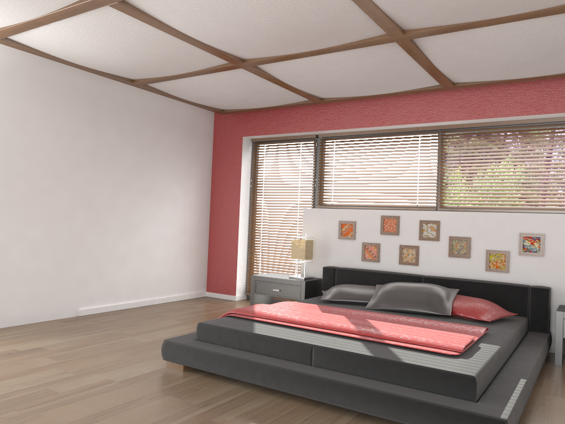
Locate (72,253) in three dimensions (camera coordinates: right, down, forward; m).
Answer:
(-2.08, 0.41, 4.84)

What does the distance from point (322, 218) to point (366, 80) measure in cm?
172

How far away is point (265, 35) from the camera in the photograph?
11.1 ft

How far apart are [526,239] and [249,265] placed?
3.31m

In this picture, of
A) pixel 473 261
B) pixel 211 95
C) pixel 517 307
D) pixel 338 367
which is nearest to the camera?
pixel 338 367

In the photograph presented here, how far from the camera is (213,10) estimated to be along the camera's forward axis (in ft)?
10.1

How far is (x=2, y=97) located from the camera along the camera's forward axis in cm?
424

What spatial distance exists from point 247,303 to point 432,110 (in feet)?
10.3

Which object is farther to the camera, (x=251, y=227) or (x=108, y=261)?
(x=251, y=227)

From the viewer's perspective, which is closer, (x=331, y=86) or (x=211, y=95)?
(x=331, y=86)

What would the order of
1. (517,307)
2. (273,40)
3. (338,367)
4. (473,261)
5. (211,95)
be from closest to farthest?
(338,367) → (273,40) → (517,307) → (473,261) → (211,95)

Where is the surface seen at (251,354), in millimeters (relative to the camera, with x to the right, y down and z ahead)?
(-193, 898, 3079)

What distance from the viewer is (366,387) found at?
8.38 ft

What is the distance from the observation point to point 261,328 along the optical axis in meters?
3.29

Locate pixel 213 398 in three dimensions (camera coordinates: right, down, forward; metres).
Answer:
(-0.40, 1.07, 2.81)

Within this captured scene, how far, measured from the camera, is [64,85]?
4.73 metres

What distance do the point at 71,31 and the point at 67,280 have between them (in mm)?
2412

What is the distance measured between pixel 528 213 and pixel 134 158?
404 centimetres

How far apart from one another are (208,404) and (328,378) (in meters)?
0.68

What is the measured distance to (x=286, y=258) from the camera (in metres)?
6.05

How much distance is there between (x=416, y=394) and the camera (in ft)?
8.11

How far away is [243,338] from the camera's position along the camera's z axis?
318 centimetres

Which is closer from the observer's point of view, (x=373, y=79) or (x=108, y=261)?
(x=373, y=79)
